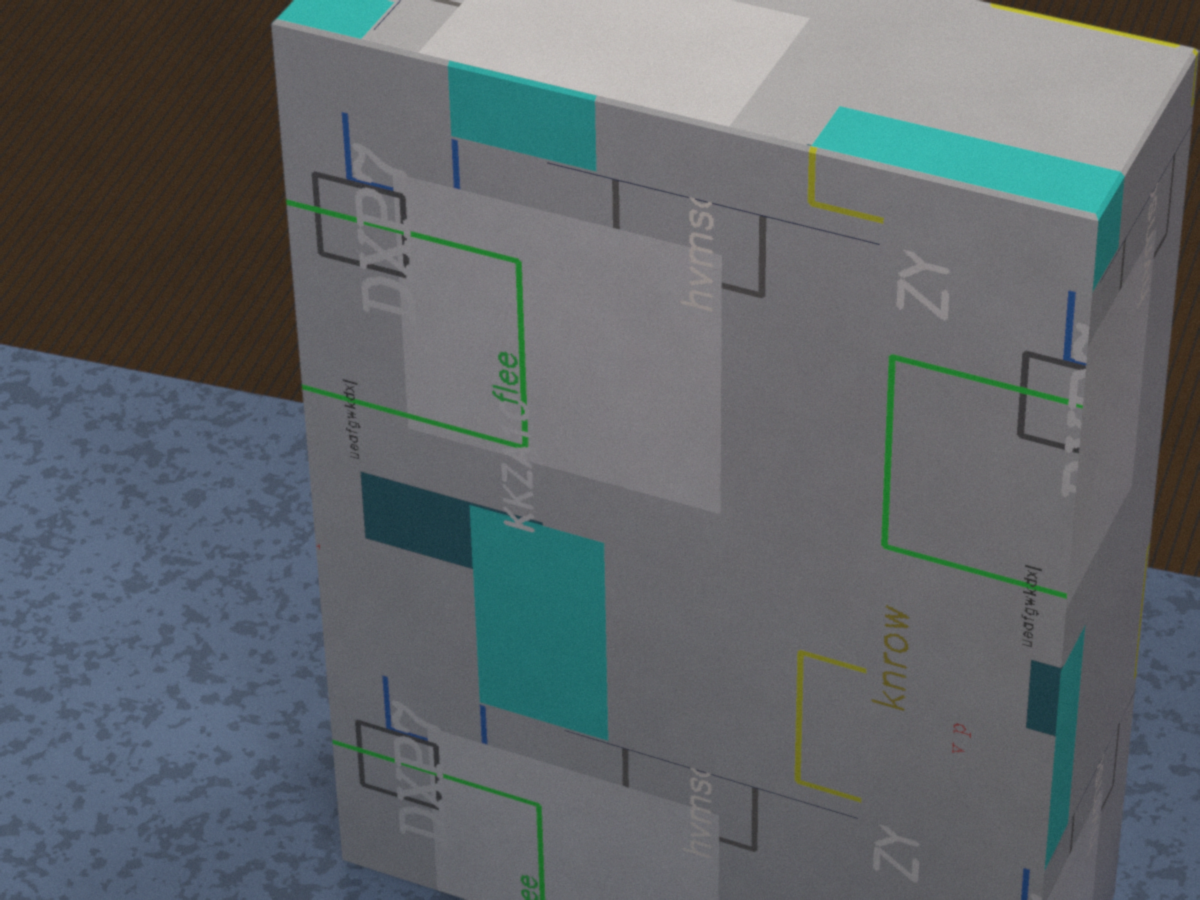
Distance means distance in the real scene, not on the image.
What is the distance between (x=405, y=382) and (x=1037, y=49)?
143 millimetres

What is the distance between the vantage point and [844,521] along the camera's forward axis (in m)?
0.708

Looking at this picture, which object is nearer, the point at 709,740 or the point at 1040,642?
the point at 1040,642

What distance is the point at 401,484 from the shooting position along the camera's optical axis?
0.754 meters

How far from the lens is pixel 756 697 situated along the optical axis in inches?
29.40

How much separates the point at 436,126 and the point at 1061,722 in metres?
0.166

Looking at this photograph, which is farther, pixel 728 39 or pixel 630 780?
pixel 630 780

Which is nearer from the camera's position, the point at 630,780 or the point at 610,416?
the point at 610,416

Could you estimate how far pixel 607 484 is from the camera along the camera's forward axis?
0.729 metres

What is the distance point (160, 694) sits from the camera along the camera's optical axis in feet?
2.880

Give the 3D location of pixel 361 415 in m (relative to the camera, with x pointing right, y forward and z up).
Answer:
(-0.048, 0.747, 0.007)

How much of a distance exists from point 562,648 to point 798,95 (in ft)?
0.475

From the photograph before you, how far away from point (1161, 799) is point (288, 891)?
198mm

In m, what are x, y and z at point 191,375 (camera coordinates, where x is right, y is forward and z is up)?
(-0.241, 2.205, 0.044)

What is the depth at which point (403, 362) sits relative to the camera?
733mm

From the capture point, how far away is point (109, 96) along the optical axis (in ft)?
7.997

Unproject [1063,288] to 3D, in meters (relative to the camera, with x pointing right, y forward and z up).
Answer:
(0.081, 0.654, 0.028)

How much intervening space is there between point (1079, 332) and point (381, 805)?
0.229 meters

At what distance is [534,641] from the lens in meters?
0.765

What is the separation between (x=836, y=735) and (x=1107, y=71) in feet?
0.490

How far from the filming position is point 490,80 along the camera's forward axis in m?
0.681
